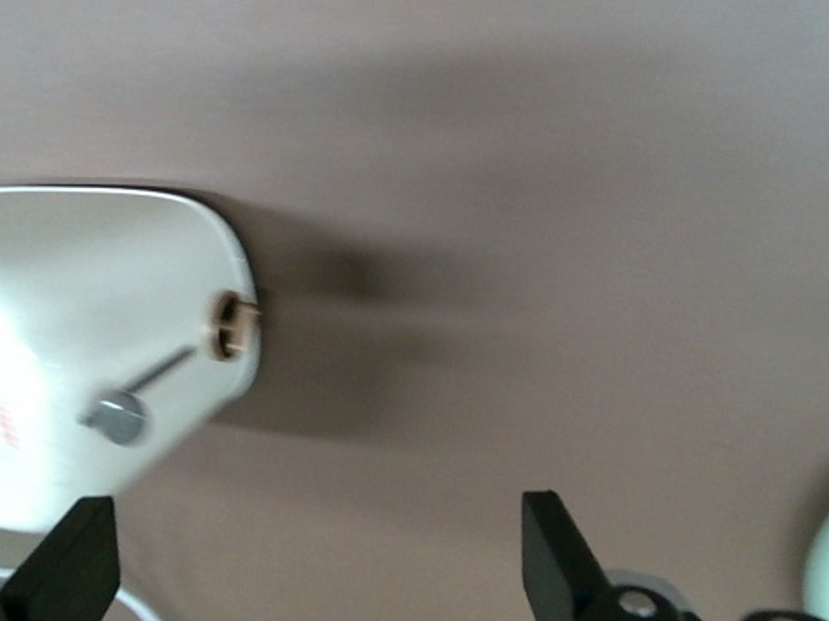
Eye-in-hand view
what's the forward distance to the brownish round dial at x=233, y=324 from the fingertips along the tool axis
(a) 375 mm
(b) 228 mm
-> b
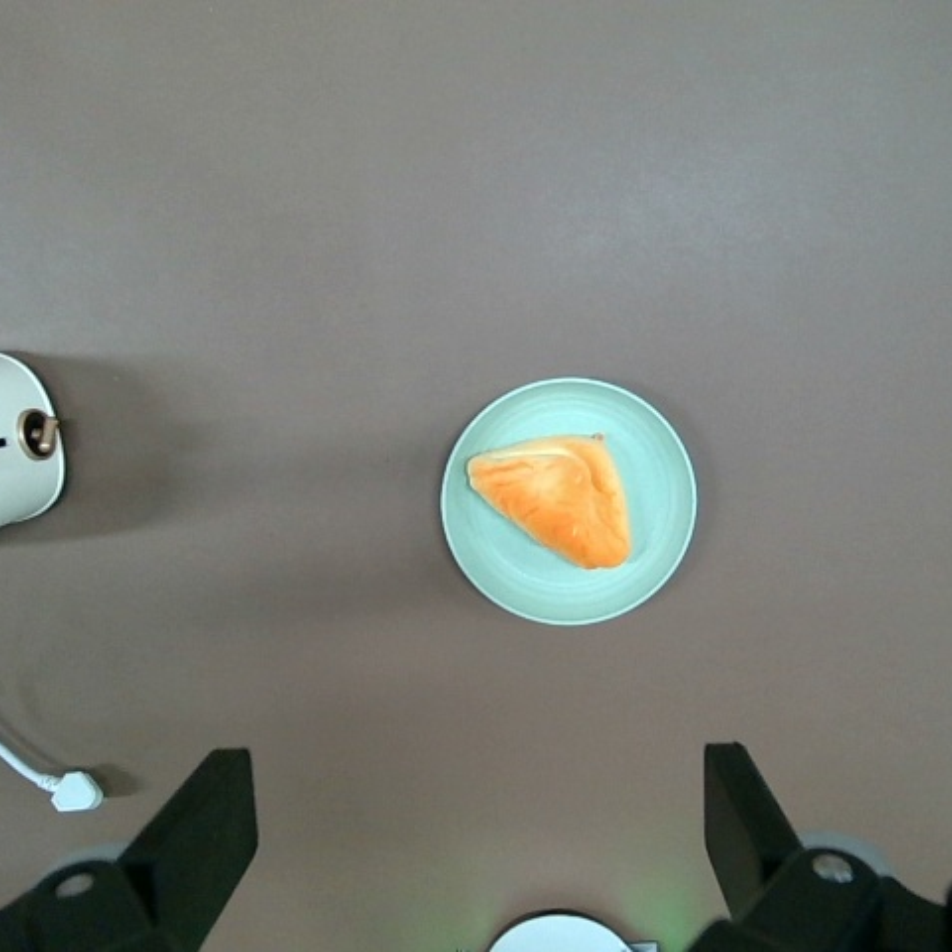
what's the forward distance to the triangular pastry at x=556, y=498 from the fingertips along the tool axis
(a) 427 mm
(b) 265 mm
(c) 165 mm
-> a
